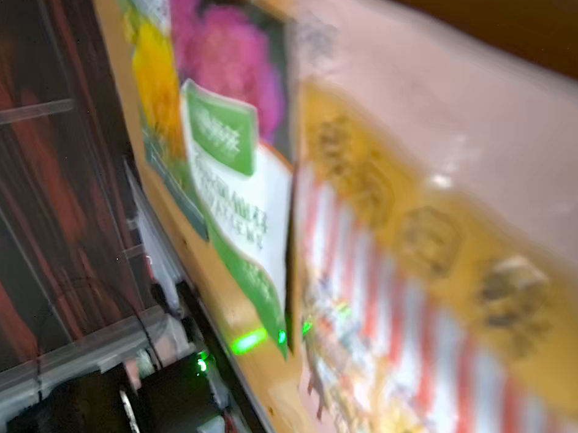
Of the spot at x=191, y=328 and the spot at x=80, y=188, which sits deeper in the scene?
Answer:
The spot at x=80, y=188
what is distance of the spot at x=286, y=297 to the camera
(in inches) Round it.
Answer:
Approx. 7 inches
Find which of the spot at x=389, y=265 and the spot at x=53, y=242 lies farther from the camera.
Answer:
The spot at x=53, y=242
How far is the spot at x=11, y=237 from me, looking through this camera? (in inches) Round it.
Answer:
Approx. 22 inches
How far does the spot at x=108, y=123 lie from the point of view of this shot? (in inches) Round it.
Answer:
Approx. 21 inches
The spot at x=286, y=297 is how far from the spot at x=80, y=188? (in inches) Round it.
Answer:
Approx. 19 inches
